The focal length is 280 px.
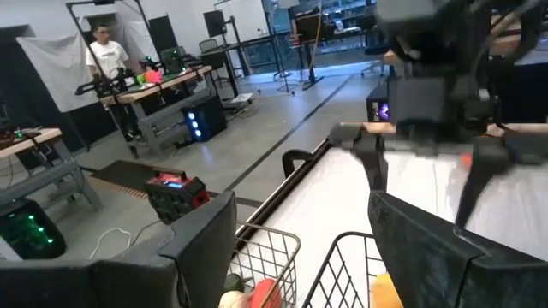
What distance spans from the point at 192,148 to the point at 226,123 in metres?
0.625

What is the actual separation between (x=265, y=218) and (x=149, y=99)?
3.097 metres

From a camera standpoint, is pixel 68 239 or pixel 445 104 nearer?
pixel 445 104

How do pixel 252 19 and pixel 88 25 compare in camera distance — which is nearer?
pixel 88 25

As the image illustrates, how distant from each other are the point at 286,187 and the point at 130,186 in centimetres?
260.9

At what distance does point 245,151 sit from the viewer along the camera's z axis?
9.436 ft

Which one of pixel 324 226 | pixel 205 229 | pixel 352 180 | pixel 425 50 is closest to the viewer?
pixel 205 229

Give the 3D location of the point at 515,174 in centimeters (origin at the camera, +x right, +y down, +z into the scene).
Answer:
(47.5, 3.6, 54.6)

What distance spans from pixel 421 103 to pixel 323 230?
1.227ft

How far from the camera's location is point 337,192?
63.6 cm

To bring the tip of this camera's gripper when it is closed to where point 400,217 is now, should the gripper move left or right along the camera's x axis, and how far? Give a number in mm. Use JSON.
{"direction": "right", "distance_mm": 27}

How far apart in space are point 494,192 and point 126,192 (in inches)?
116.35

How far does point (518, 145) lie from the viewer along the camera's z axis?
20.8 cm

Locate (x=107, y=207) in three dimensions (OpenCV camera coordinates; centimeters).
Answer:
(-158.6, 47.6, 257.5)

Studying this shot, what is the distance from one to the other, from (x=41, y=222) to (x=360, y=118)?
9.645 ft

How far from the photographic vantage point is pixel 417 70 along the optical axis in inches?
8.70

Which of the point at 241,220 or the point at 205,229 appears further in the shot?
the point at 241,220

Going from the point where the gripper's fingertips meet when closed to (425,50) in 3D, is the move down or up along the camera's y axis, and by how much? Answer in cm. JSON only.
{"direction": "up", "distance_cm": 9.6}

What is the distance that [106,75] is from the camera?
3.292 metres

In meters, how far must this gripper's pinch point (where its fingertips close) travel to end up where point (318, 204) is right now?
0.523

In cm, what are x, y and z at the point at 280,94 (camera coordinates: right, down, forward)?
(5.7, -100.0, 446.1)

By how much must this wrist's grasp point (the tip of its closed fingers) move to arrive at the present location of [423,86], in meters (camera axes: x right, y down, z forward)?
(0.106, -0.074, 0.109)

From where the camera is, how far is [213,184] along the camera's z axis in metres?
2.453

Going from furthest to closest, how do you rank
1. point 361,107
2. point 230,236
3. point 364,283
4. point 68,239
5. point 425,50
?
1. point 361,107
2. point 68,239
3. point 364,283
4. point 425,50
5. point 230,236

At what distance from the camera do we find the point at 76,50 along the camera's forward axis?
3641 millimetres

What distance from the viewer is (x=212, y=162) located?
112.67 inches

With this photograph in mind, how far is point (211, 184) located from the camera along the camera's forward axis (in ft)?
8.095
